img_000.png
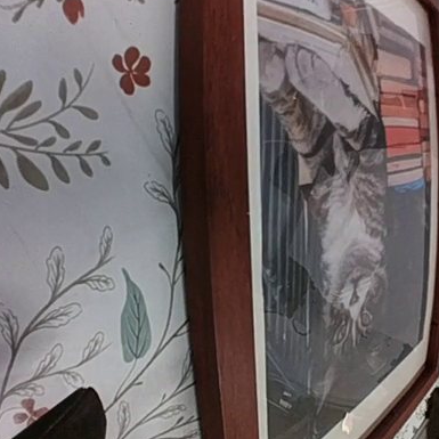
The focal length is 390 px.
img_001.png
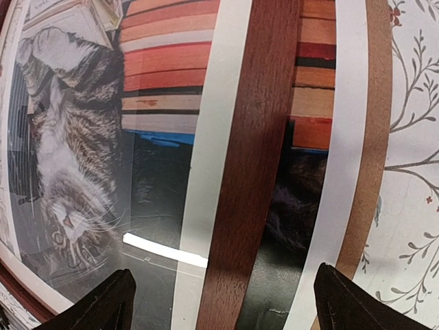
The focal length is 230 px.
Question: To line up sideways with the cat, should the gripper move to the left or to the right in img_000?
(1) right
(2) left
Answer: (1) right

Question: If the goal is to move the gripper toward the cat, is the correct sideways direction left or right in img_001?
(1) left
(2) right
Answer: (1) left

